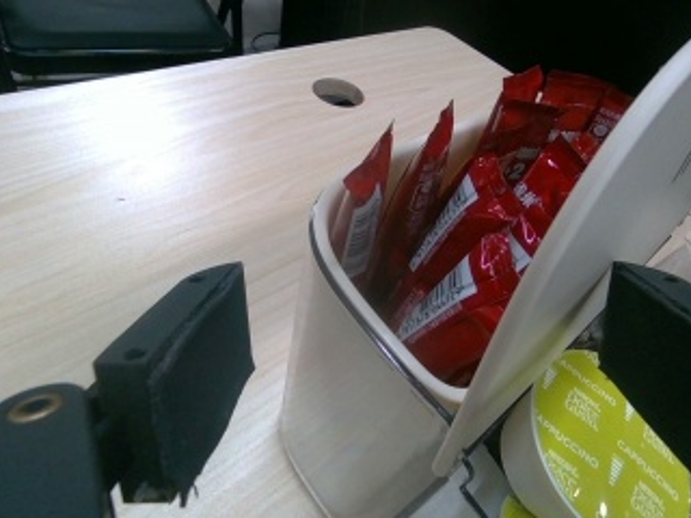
Prompt: The spot at pixel (303, 238) and the spot at pixel (260, 39): which of them is farther from the lens?
Response: spot at pixel (260, 39)

Prompt: How far is the spot at pixel (292, 83) away from the spot at pixel (255, 106), in metres?
Response: 0.056

Prompt: Find out if the spot at pixel (627, 61) is farther than 1 metre from the camera
Response: no

Prompt: what is distance between the box located at (353, 398) and the spot at pixel (627, 61)
[metres]
Response: 0.895

